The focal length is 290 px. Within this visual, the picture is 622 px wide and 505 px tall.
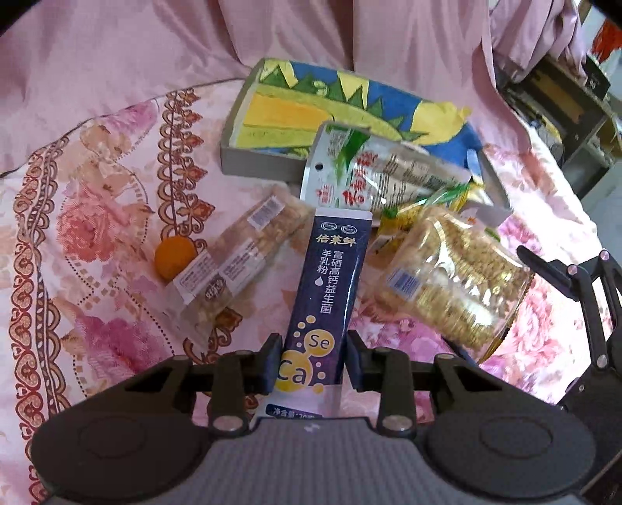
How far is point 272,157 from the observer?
24.9 cm

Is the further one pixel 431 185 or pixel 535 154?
pixel 535 154

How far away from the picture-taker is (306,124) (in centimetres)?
33.8

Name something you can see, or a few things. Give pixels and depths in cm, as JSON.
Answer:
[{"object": "plain pink quilt", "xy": [155, 46], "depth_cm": 30.5}, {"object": "orange", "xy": [172, 252], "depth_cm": 19.8}, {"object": "pink floral bedsheet", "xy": [96, 194], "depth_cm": 21.2}, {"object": "grey box", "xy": [255, 155], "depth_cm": 24.7}, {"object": "dark blue powder sachet", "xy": [330, 279], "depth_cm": 15.6}]

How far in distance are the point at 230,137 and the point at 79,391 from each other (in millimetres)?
268

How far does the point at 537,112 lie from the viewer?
0.524 metres

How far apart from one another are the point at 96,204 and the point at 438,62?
2.063 ft

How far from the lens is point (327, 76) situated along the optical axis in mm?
387

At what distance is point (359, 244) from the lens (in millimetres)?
163

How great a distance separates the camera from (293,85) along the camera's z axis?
0.379 meters

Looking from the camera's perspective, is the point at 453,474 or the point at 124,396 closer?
the point at 453,474

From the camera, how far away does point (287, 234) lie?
0.741 feet

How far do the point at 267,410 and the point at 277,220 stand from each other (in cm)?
14.5

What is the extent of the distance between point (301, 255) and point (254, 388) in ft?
0.541

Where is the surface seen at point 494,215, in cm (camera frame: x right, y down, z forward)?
(23.2, -7.0, 31.1)

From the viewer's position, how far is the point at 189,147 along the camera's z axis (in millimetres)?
272

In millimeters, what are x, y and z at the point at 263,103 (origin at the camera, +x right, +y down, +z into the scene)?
(-68, -228, 342)

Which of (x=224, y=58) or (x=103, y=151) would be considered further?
(x=224, y=58)
